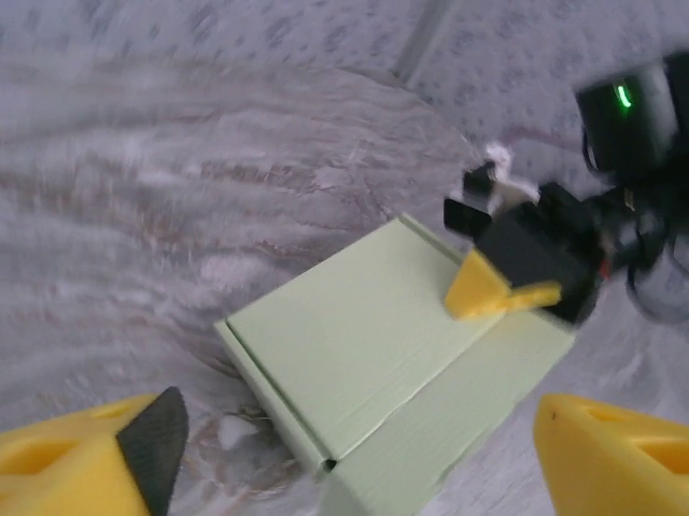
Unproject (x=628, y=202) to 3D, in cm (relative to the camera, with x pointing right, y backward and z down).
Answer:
(17.8, -26.8, -3.6)

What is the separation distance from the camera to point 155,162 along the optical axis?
1.190 feet

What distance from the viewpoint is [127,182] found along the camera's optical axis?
1.099 ft

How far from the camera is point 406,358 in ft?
0.755

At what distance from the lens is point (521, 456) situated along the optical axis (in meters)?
0.317

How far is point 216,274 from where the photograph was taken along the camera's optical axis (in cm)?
31.2

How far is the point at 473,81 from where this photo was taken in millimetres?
758

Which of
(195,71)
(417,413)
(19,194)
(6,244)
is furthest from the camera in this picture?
(195,71)

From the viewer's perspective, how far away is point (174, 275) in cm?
29.6

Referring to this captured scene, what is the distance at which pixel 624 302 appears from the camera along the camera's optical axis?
21.86 inches

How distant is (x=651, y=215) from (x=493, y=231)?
4.14 inches

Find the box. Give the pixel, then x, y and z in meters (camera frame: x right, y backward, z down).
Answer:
(371, 348), at (0.012, -0.234, 0.050)

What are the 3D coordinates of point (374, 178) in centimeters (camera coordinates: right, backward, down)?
(2.9, -49.8, -9.4)

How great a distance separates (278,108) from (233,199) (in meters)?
0.194

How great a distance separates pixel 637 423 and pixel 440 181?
516 mm

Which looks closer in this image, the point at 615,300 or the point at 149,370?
the point at 149,370

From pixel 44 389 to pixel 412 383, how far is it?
0.628 feet

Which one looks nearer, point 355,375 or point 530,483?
point 355,375
